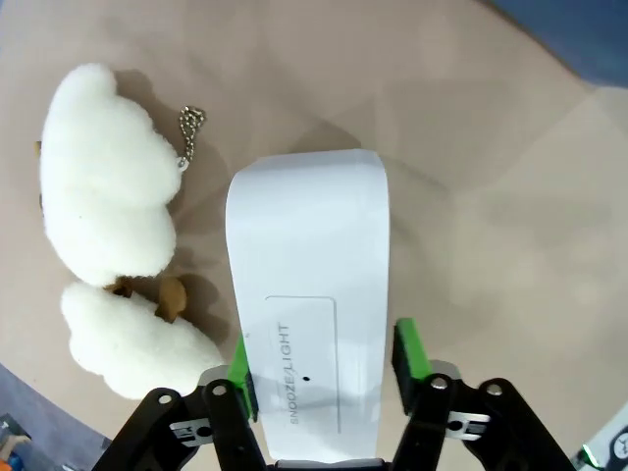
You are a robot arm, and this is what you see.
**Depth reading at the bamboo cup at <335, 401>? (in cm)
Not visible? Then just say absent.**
absent

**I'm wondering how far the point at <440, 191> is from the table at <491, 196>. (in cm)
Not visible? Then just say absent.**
Approx. 2.8 cm

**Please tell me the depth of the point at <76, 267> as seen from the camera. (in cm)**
Approx. 14.7 cm

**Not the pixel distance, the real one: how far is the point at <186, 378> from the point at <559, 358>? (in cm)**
Approx. 24.3 cm

